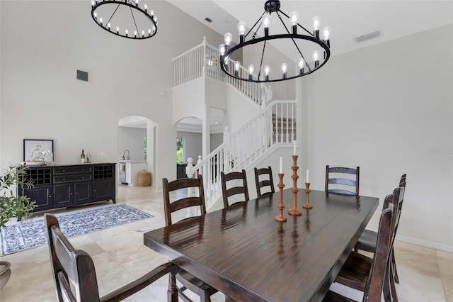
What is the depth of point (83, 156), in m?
5.096
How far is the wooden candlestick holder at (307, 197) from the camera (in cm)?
202.7
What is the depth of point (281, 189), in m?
1.702
